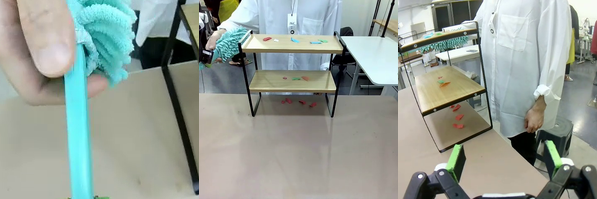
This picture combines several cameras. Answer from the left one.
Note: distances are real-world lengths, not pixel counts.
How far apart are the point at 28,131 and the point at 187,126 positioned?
0.803ft

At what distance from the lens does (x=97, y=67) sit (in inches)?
5.84

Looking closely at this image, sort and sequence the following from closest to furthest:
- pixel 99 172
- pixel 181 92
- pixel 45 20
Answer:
pixel 45 20 < pixel 99 172 < pixel 181 92

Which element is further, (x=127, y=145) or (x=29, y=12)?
(x=127, y=145)

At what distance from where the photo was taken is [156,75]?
1.574 ft

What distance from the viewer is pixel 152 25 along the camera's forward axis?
1.933ft

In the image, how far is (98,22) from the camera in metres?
0.138

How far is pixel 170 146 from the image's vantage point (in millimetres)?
434

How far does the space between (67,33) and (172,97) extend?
0.362m

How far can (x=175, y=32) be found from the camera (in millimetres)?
391

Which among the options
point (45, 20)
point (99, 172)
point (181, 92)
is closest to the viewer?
point (45, 20)

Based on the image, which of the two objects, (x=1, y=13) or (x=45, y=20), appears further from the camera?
(x=1, y=13)

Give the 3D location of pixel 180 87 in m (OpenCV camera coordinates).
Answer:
(0.128, -0.021, 0.470)

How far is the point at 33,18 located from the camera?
0.399 feet

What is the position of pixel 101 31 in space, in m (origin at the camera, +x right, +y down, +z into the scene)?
(0.001, -0.032, 0.138)

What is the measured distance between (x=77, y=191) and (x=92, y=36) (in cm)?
7.0

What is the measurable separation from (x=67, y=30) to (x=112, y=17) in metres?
0.026

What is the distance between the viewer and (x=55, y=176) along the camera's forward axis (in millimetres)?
428

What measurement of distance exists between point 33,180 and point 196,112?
0.266 metres

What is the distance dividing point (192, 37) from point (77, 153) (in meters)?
0.244

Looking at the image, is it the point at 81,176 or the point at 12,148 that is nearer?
the point at 81,176

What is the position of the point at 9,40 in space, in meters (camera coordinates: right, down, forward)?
(-0.046, -0.031, 0.150)

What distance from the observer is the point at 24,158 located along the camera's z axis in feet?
1.442
